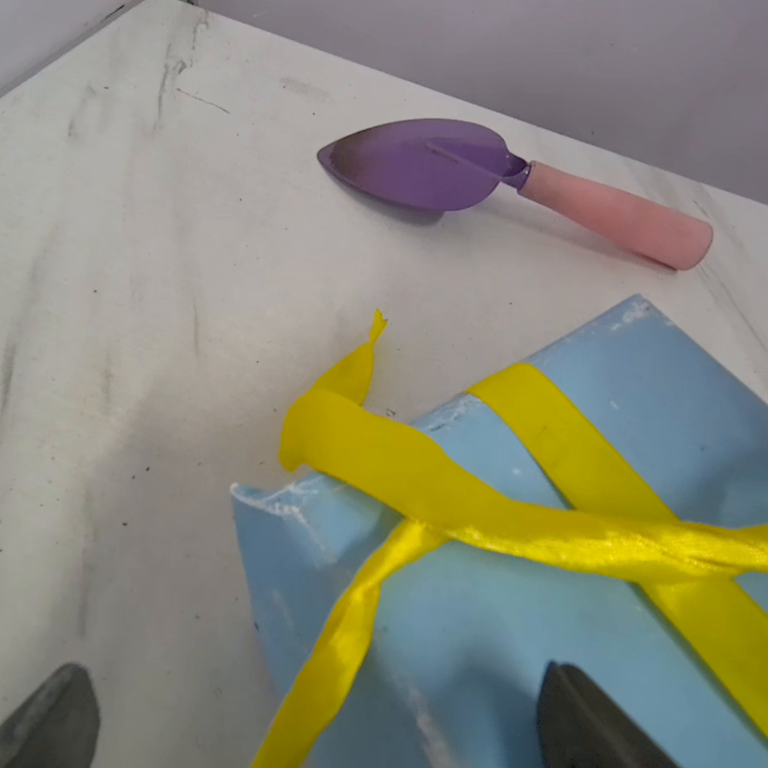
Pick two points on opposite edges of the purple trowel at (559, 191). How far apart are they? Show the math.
Real span ~ 20.5 cm
Edges: (336, 141), (710, 226)
Apparent span = sqrt((710 - 336)**2 + (226 - 141)**2) = 384 px
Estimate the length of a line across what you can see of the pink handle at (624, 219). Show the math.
Real span ~ 10.1 cm
Edges: (526, 181), (706, 251)
Apparent span = sqrt((706 - 526)**2 + (251 - 181)**2) = 193 px
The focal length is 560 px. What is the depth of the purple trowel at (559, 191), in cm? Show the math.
Depth = focal length * real span / apparent span = 560 * 20.5 / 384 = 29.9 cm
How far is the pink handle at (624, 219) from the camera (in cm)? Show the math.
Depth = focal length * real span / apparent span = 560 * 10.1 / 193 = 29.3 cm
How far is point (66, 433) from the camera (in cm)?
20.0
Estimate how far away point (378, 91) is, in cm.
37.8
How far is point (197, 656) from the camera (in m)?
0.17
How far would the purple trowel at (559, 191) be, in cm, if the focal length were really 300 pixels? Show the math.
Depth = focal length * real span / apparent span = 300 * 20.5 / 384 = 16.0 cm
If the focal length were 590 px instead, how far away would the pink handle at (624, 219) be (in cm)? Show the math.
Depth = focal length * real span / apparent span = 590 * 10.1 / 193 = 30.9 cm
